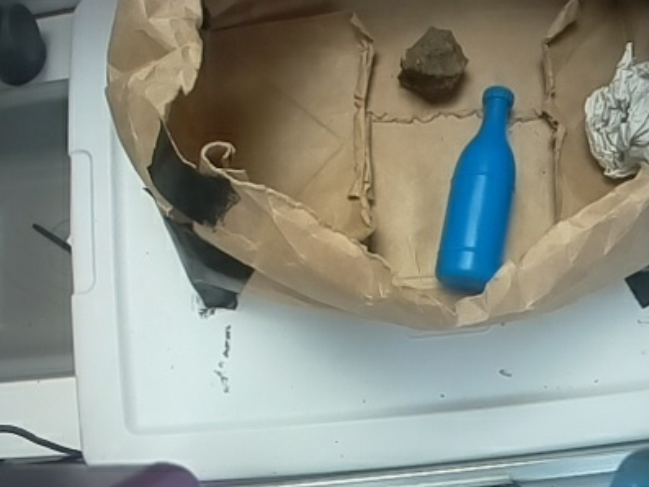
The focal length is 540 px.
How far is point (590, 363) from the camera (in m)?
0.292
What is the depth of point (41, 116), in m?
0.344
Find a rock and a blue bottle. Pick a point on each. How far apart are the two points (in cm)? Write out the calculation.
Rock: at (435, 64), depth ≈ 28.2 cm
Blue bottle: at (471, 252), depth ≈ 26.9 cm
Difference in the image plane ≈ 10.2 cm
Depth difference = 28.2 − 26.9 = 1.3 cm
Distance = √(difference in the image plane² + depth difference²) = √(10.2² + 1.3²) = 10.3 cm
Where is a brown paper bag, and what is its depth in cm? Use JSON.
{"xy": [272, 131], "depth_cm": 30.3}
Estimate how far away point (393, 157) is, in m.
0.303
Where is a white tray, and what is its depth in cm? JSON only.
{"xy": [268, 388], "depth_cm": 29.3}
